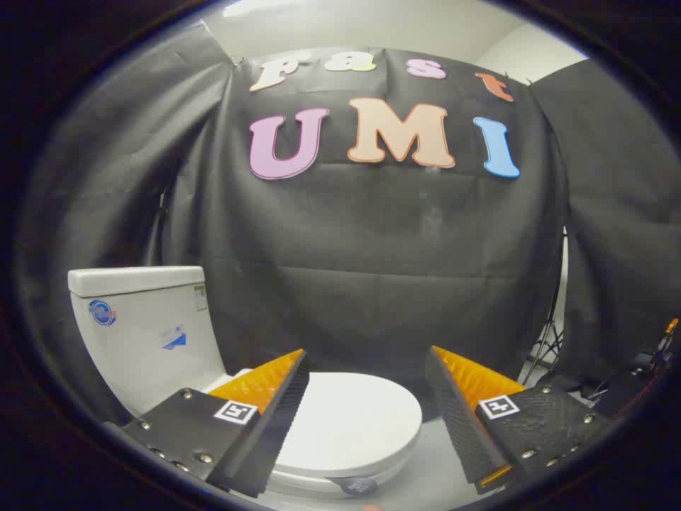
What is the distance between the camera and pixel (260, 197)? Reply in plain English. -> Pixel (260, 197) sits 75.1 cm from the camera.
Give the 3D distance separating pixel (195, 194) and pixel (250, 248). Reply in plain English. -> Going straight from pixel (195, 194) to pixel (250, 248) covers 34.9 cm.
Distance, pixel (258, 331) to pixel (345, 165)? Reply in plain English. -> distance from pixel (258, 331) to pixel (345, 165) is roughly 70.3 cm
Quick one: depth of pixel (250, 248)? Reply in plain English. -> The depth of pixel (250, 248) is 74.3 cm.
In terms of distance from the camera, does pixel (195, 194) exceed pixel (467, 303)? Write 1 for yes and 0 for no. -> 1
